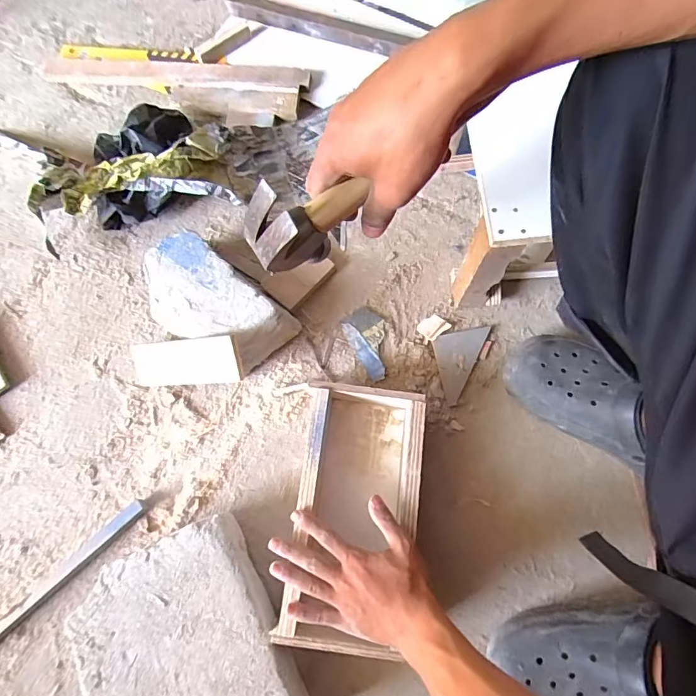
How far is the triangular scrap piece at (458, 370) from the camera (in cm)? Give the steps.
Opposite edges: (487, 325), (448, 406)
True size: about 12.6 cm
Apparent size = sqrt((487 - 448)^2 + (406 - 325)^2) = 90 px
Focal length: about 450 px
Depth = focal length * true size / apparent size = 450 * 12.6 / 90 = 63.0 cm
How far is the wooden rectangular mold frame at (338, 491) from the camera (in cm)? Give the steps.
Opposite edges: (369, 387), (335, 653)
True size: about 31.8 cm
Apparent size = sqrt((369 - 335)^2 + (653 - 387)^2) = 268 px
Depth = focal length * true size / apparent size = 450 * 31.8 / 268 = 53.4 cm
